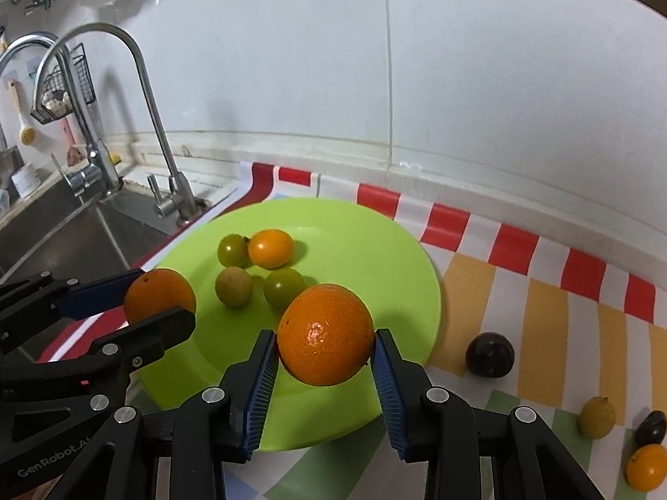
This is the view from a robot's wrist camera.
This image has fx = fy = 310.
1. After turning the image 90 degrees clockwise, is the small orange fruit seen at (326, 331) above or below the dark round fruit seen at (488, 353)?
above
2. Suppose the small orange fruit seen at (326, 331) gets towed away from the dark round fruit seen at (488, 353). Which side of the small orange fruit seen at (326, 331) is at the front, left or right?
left
